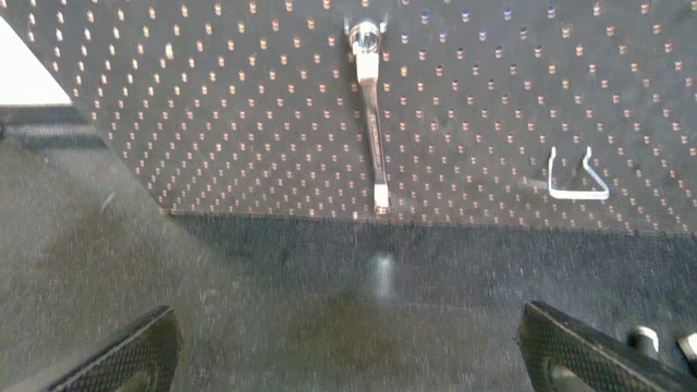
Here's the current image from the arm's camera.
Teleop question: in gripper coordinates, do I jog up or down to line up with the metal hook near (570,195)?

down

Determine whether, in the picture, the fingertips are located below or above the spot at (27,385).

above

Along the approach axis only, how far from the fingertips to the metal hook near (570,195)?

24 cm

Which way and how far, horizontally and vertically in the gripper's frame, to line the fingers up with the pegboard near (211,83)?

12 cm left, 3 cm up

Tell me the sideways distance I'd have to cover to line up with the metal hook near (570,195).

20 cm right

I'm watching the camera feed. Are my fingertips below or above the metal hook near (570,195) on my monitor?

below

